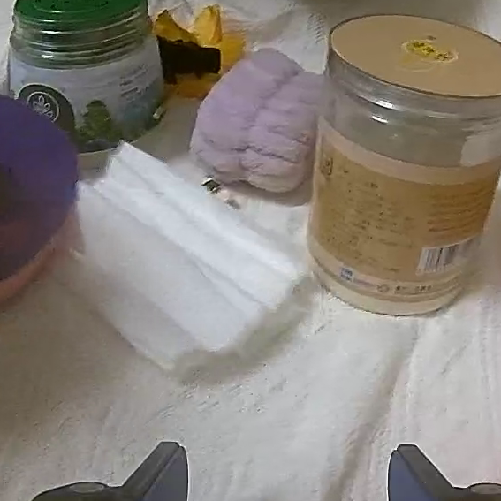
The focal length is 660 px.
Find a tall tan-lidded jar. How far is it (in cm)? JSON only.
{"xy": [413, 166], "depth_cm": 22.1}
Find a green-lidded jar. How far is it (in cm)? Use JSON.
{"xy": [88, 59], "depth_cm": 28.0}
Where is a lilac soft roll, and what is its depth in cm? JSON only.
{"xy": [255, 132], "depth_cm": 28.8}
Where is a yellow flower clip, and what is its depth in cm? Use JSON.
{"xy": [193, 45], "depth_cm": 36.0}
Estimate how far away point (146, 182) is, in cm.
27.2
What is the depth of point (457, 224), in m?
0.241
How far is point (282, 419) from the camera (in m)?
0.232
